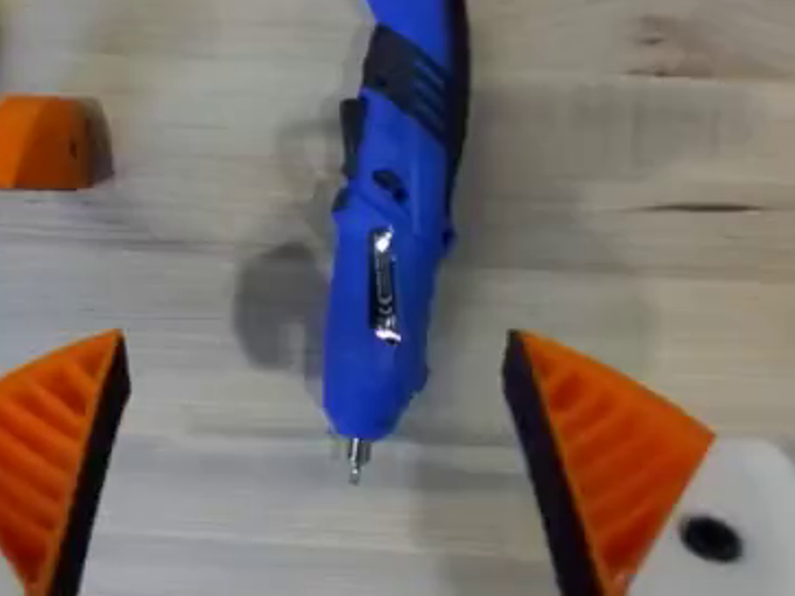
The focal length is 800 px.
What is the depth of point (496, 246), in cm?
38.0
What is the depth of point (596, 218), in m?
0.376
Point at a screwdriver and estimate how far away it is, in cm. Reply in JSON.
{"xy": [404, 117], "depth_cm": 33.5}
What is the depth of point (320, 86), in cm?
37.0
